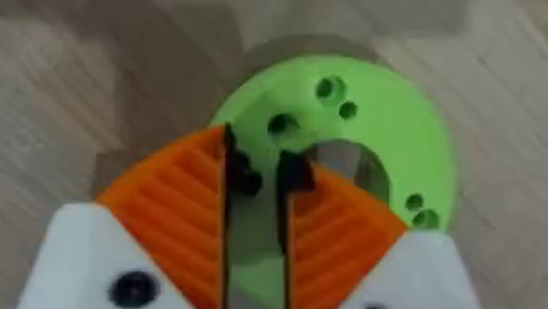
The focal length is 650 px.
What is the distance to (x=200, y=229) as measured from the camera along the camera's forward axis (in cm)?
16.4

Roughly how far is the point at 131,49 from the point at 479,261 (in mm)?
151

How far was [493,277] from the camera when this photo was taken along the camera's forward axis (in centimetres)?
25.5

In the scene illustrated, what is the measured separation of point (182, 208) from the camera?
16.6cm

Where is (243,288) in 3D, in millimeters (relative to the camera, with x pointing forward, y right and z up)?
(205, -10, -42)

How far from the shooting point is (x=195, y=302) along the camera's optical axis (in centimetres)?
14.1

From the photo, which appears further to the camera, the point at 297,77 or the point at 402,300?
the point at 297,77

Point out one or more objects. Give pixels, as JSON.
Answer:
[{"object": "green ring", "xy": [391, 125]}]

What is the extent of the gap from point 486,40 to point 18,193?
6.61 inches

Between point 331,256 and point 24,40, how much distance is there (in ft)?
0.38

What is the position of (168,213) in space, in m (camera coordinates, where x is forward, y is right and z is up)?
(0.164, -0.027, -0.015)

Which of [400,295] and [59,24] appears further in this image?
[59,24]

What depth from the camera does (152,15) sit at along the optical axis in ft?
0.67

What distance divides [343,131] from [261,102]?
0.03 meters

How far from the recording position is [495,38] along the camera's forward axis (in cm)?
23.2

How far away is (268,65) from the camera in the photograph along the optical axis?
21.7 centimetres

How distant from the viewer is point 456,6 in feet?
0.74
